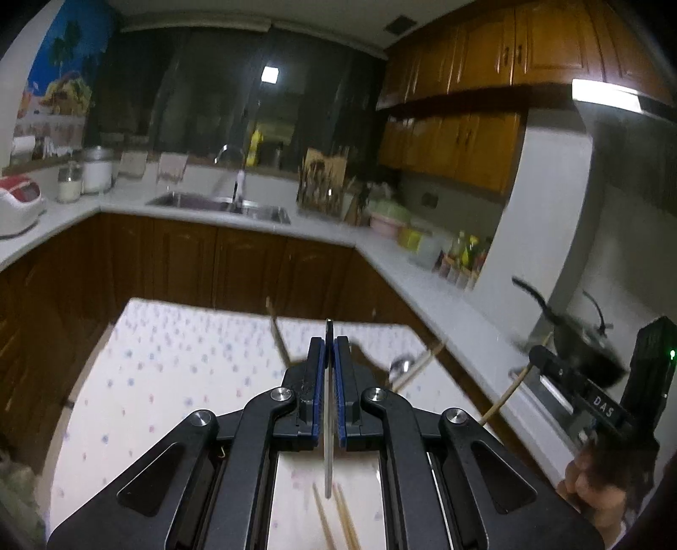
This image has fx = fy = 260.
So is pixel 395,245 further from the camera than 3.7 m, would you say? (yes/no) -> no
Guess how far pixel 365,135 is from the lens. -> about 1.82 m
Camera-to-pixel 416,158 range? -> about 1.36 m
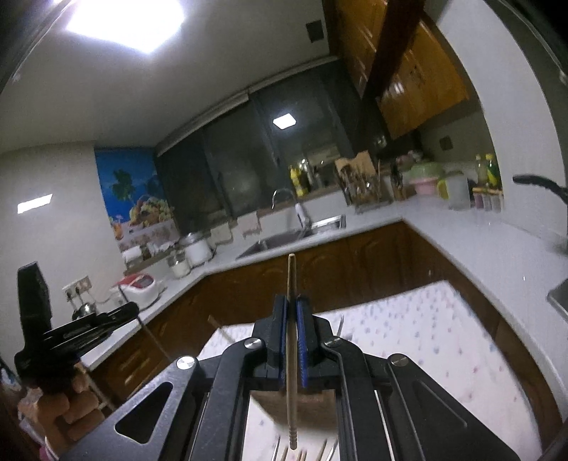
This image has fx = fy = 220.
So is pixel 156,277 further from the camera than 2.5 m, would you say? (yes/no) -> no
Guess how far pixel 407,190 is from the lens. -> about 1.45 m
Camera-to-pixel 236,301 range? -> about 1.60 m
